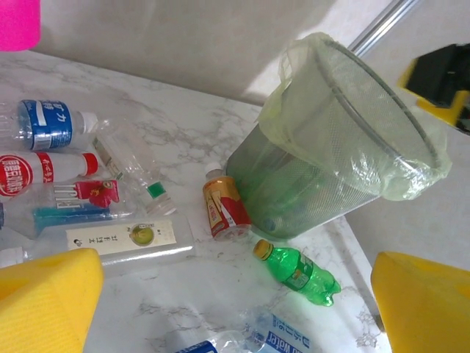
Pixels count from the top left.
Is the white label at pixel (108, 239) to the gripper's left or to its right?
left
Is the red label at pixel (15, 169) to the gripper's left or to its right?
left
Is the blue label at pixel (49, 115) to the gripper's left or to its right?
left
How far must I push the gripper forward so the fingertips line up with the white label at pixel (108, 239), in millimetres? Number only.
173
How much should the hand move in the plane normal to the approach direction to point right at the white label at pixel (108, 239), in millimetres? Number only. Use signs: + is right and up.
[-145, -148]
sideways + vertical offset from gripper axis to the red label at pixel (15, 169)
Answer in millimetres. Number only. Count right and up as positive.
[-244, -75]
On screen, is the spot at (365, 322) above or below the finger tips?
below
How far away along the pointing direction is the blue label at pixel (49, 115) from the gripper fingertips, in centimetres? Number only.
28
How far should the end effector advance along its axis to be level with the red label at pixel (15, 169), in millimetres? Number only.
201
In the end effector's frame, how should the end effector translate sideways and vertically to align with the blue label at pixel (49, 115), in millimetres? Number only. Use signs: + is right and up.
[-239, -39]
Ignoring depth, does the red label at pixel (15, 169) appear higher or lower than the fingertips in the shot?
higher
